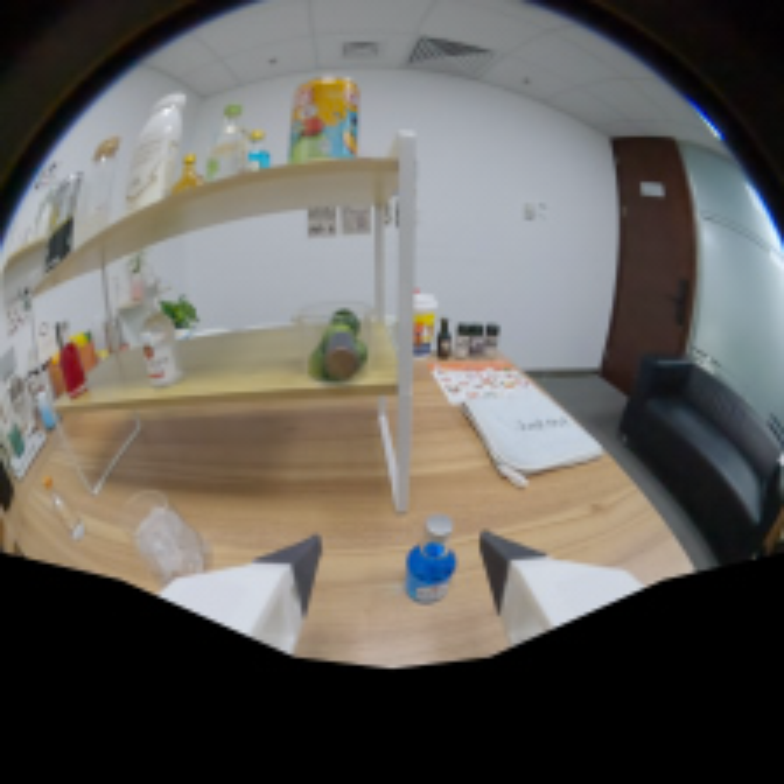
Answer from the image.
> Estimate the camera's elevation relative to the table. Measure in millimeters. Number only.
267
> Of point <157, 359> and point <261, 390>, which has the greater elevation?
point <157, 359>
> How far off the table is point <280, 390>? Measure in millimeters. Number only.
159
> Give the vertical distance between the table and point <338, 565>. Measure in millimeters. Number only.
0
